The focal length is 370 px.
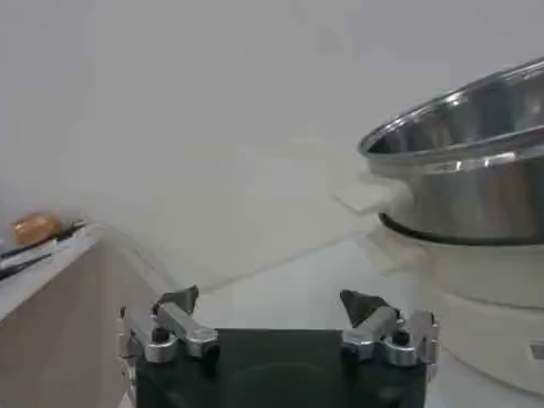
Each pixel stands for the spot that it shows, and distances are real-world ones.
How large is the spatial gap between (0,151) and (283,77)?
57.4 cm

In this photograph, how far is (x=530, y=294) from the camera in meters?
0.259

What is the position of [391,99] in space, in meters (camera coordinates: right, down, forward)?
(0.213, -0.187, 0.664)

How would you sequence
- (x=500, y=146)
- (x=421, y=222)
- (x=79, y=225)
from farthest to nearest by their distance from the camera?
(x=79, y=225)
(x=421, y=222)
(x=500, y=146)

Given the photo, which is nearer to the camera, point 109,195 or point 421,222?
point 421,222

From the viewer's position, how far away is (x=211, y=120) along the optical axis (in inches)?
26.58

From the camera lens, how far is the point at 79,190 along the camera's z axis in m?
0.712

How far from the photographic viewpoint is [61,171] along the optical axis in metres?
0.703

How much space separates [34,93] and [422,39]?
28.03 inches

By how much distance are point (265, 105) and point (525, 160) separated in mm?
499

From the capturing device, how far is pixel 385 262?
0.328 metres

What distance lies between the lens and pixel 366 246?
0.376m

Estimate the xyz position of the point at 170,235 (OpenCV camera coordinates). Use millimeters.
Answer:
(-208, 64, 734)

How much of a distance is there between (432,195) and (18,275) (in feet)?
2.097

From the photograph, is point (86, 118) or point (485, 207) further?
point (86, 118)

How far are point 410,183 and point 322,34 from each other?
0.445 meters

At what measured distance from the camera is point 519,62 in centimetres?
64.7

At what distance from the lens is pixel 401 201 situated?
0.295 m

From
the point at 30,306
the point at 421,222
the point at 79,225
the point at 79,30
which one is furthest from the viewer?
the point at 30,306

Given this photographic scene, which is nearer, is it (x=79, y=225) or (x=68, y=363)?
(x=79, y=225)

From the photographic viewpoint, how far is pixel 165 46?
641mm

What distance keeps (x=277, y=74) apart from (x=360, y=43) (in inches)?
5.97

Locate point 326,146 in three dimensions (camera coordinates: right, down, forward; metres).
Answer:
(0.100, -0.106, 0.685)
